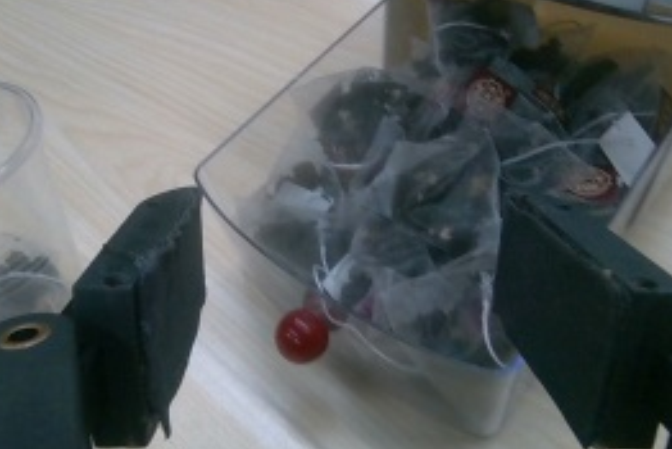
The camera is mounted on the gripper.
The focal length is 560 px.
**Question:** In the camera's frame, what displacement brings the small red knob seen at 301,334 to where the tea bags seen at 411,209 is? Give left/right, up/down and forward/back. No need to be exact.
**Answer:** Right 4 cm, up 4 cm and forward 1 cm.

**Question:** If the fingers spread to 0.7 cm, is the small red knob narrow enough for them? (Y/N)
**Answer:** N.

